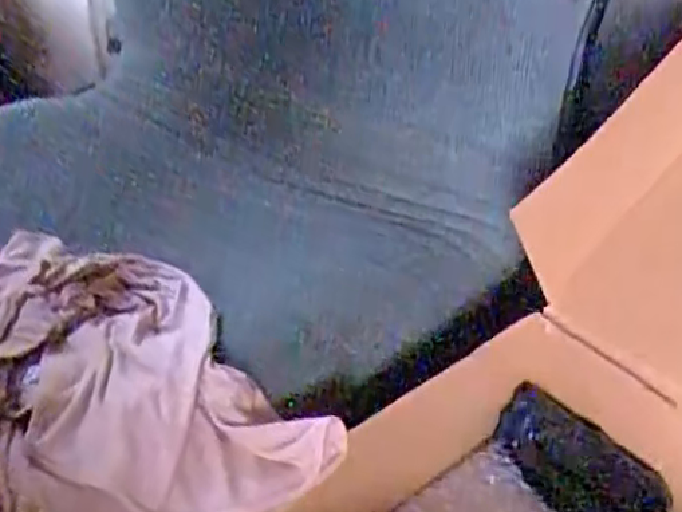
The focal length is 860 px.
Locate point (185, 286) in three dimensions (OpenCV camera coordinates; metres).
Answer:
(-0.098, 0.019, 0.548)

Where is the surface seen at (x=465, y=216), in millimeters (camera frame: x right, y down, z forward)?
(90, -28, 617)

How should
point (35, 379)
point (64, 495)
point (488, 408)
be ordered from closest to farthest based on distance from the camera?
point (64, 495) < point (35, 379) < point (488, 408)

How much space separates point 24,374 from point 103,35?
2.392 feet

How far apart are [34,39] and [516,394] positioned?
2.846 ft

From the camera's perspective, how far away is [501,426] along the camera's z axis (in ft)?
1.78

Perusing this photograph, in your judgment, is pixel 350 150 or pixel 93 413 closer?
pixel 93 413

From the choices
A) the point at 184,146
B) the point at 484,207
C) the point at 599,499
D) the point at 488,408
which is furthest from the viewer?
the point at 184,146

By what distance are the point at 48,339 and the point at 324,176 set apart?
266 mm

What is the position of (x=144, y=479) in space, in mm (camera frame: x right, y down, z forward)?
(-94, 106, 406)

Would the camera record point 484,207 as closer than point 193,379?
No

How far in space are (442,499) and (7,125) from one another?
1.845 feet

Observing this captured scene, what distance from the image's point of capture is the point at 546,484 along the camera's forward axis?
1.659 ft

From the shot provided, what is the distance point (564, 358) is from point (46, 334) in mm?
298

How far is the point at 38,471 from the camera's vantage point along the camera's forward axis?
40.1 cm

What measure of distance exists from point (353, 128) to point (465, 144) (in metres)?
0.08

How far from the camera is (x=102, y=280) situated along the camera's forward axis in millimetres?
537

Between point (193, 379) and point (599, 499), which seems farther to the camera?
point (599, 499)

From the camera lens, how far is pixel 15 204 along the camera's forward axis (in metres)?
0.85

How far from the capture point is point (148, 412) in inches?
16.91

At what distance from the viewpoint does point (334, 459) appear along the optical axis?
436 mm

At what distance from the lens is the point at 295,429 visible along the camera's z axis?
1.397 ft

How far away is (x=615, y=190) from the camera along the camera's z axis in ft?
1.84
